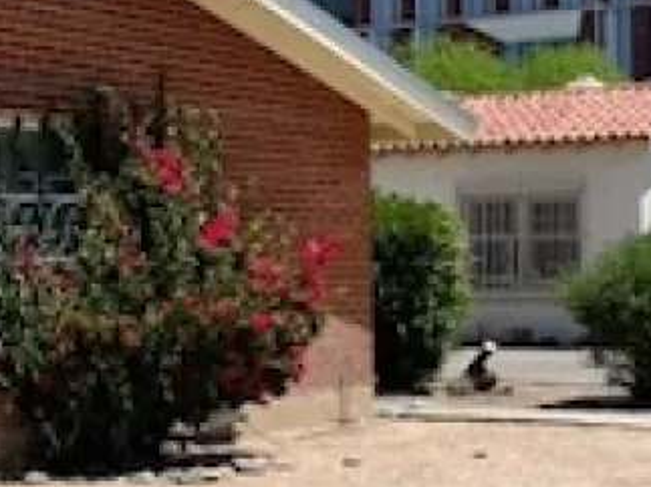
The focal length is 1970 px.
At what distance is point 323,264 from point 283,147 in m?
1.93

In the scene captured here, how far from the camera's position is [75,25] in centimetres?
1343

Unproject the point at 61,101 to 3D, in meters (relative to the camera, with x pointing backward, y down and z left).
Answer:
(-13.28, -0.95, 1.77)

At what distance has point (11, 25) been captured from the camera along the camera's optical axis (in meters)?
12.9

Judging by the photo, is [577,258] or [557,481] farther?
[577,258]

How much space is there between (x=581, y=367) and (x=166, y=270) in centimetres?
1231

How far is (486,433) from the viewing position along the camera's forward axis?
52.4 ft

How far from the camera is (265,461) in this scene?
13632 mm

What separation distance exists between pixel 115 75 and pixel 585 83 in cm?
2165

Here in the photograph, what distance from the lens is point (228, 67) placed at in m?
15.1

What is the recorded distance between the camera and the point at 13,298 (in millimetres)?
12563

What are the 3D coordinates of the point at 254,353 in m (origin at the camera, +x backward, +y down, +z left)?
(-13.12, 0.73, 0.47)

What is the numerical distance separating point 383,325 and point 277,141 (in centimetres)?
535

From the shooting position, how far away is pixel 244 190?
49.0 feet

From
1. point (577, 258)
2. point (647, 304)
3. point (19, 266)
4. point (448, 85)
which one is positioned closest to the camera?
point (19, 266)

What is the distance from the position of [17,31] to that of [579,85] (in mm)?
22418

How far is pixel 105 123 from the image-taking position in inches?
522

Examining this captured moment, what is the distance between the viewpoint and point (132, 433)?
12964 millimetres

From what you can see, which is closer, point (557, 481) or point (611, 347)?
point (557, 481)

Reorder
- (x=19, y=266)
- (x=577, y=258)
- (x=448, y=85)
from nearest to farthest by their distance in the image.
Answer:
(x=19, y=266) → (x=577, y=258) → (x=448, y=85)

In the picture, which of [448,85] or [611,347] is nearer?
[611,347]

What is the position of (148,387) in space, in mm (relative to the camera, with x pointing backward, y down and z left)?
(-12853, 934, 1147)

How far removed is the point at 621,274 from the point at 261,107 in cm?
530
